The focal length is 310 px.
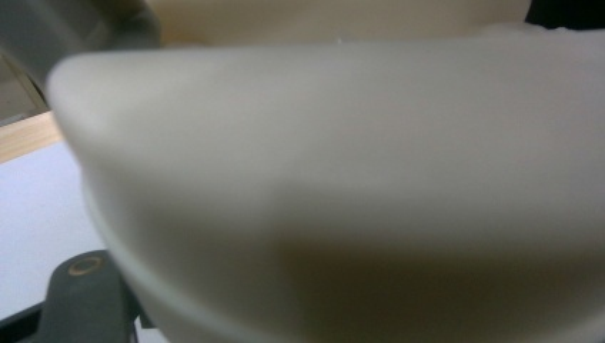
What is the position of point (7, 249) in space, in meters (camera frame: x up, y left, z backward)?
(-0.037, 0.143, -0.149)

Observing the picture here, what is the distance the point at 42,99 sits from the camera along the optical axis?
1.109 m

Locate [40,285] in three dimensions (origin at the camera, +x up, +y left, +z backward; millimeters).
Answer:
(-50, 115, -135)

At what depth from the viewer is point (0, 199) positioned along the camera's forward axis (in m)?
0.174

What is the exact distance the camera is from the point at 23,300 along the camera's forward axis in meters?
0.130

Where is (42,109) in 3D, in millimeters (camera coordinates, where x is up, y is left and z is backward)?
(227, 948, -1117)

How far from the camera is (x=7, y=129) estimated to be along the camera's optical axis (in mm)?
268

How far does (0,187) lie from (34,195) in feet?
0.080

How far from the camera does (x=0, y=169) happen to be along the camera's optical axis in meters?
0.194

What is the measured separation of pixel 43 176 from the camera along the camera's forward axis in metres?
0.188

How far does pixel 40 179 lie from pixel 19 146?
99 millimetres

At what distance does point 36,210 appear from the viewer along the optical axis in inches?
6.58

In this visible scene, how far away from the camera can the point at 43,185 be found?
0.183 metres

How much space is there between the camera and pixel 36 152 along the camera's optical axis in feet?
0.680
